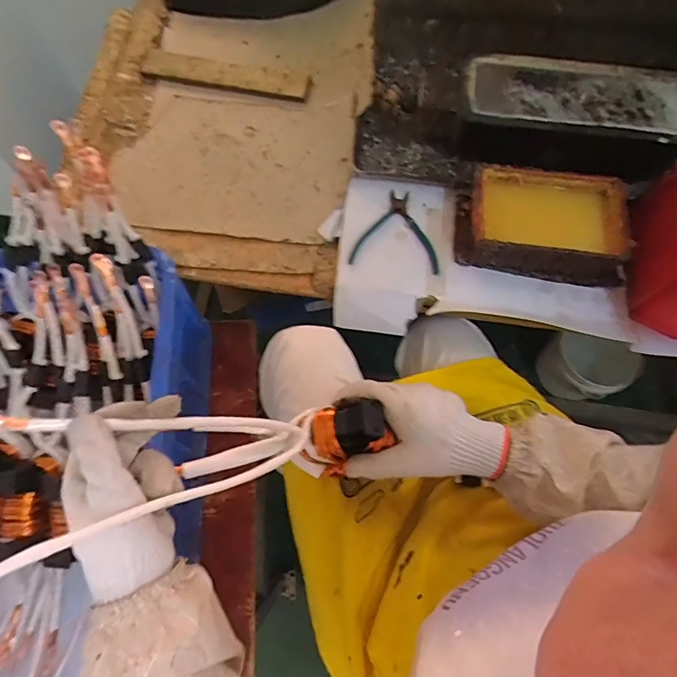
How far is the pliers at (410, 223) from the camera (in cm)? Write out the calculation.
Edges: (347, 260), (438, 260)
Real size parallel to the image plane ≈ 13.3 cm
Apparent size = 438 − 347 = 91 px
Focal length ≈ 440 px
Distance = focal length × real size / apparent size = 440 × 13.3 / 91 = 64.3 cm
